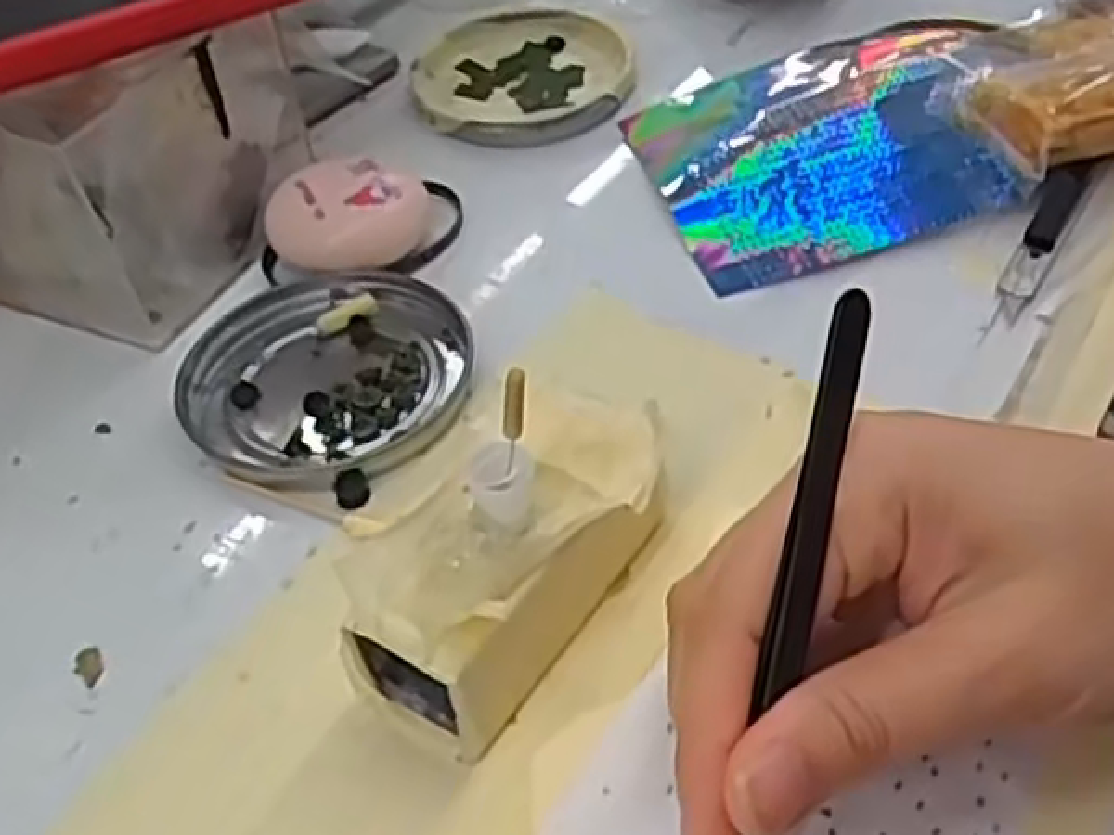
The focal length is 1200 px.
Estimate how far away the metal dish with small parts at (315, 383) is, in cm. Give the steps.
Opposite edges: (174, 380), (472, 380)
Real size ≈ 8.4 cm
Size in pixels = 472 − 174 = 298 px
Depth = focal length × real size / size in pixels = 1200 × 8.4 / 298 = 33.8 cm
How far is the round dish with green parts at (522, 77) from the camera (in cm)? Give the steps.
Opposite edges: (409, 79), (635, 77)
Real size ≈ 8.4 cm
Size in pixels = √((635 − 409)² + (79 − 77)²) = 226 px
Depth = focal length × real size / size in pixels = 1200 × 8.4 / 226 = 44.6 cm
